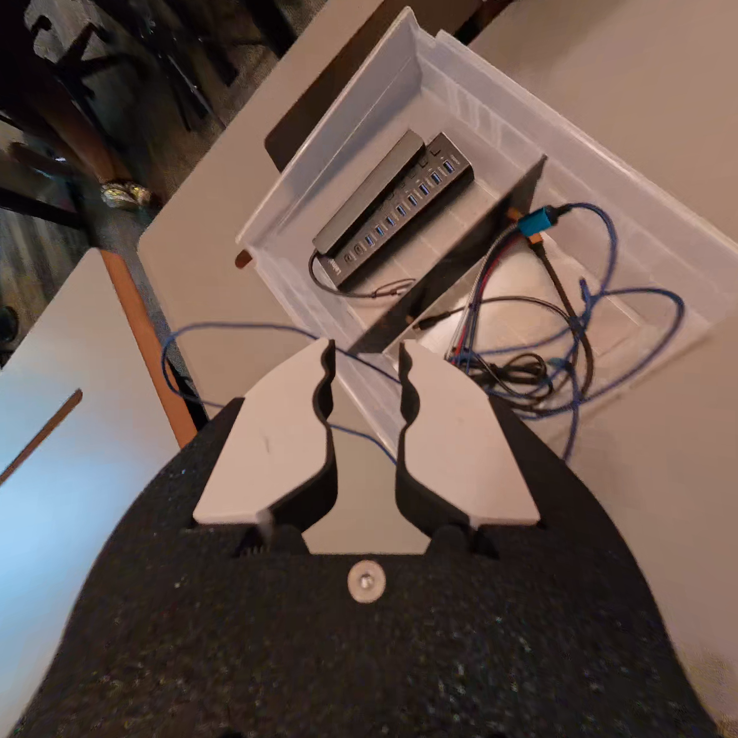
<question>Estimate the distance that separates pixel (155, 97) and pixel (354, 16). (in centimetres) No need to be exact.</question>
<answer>Around 185 cm.</answer>
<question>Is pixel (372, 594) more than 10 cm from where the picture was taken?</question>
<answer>no</answer>
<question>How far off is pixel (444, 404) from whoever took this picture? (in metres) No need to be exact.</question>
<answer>That's 0.09 m.</answer>
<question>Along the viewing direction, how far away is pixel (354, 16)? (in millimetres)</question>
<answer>About 344 mm.</answer>
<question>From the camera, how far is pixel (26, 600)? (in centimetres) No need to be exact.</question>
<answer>Looks like 56 cm.</answer>
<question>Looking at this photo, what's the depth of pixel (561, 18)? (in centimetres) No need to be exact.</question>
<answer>27 cm from the camera.</answer>
